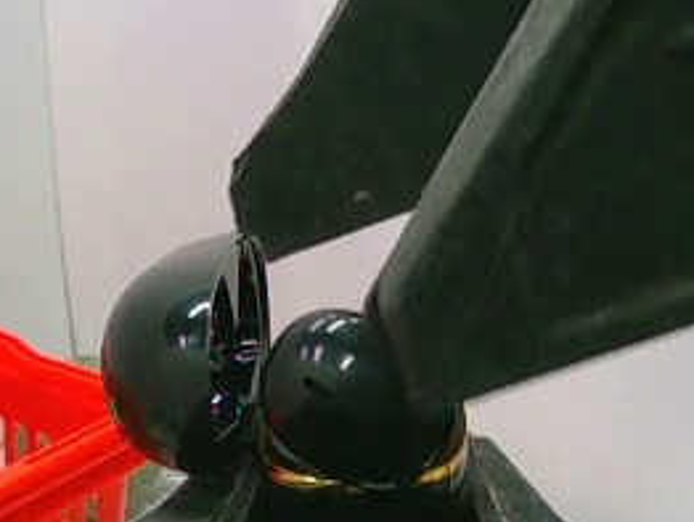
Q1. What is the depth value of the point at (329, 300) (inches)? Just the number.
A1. 31.6

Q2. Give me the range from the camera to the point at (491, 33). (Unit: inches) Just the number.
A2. 7.1

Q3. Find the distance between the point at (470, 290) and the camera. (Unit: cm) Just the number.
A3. 8.6

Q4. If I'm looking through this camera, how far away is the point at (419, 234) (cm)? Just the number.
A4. 8.8

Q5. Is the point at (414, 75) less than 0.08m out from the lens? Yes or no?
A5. No

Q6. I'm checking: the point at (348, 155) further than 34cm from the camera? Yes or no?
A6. No

